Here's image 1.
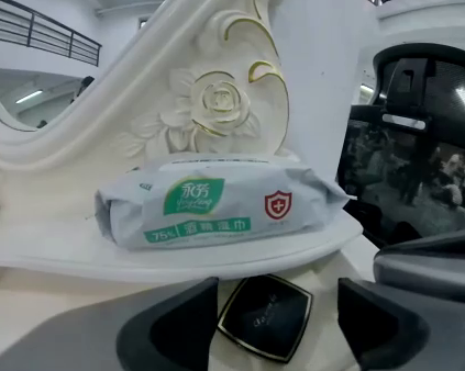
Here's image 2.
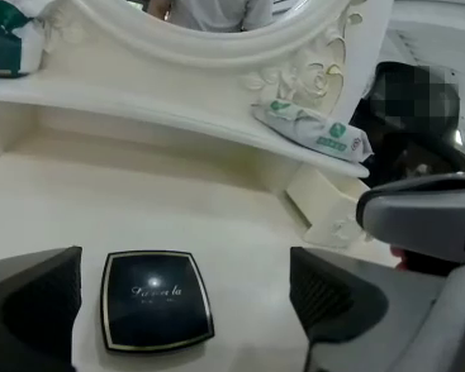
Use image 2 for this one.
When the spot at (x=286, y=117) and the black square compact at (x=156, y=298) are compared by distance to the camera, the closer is the black square compact at (x=156, y=298).
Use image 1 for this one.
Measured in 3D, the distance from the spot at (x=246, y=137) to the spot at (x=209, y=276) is 0.158m.
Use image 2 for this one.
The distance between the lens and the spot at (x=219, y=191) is 0.266m.
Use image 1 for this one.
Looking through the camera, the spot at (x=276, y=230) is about 0.112m away.
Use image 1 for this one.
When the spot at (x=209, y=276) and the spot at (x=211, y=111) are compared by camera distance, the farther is the spot at (x=211, y=111).
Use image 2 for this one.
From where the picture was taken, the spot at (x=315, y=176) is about 0.266m away.
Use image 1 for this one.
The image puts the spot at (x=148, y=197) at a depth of 0.095m.
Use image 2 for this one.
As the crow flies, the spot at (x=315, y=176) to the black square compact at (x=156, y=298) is 0.240m.
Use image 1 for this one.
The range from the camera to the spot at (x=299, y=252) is 0.108m.
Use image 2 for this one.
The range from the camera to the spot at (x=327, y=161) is 0.265m.
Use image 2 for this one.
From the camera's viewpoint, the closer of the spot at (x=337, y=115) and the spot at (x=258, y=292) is the spot at (x=258, y=292).
